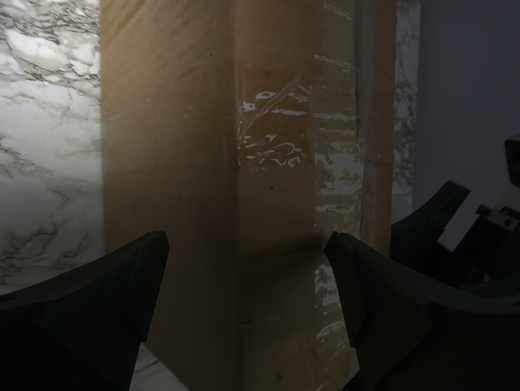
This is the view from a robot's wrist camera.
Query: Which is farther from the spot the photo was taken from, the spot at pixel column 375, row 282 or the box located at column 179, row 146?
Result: The box located at column 179, row 146
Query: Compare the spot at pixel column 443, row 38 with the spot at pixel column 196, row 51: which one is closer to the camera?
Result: The spot at pixel column 196, row 51
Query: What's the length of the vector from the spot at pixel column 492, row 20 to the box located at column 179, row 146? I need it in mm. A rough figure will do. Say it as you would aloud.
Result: Seven hundred eighty-nine millimetres
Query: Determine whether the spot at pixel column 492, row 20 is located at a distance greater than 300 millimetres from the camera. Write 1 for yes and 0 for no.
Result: 1
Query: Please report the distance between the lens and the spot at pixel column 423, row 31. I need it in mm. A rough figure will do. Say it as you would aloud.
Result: Seven hundred forty-four millimetres
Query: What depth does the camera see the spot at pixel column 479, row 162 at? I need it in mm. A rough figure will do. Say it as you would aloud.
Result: Six hundred sixty-seven millimetres
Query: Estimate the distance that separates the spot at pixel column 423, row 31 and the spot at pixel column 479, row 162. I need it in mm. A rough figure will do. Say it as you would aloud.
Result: Three hundred thirty-seven millimetres
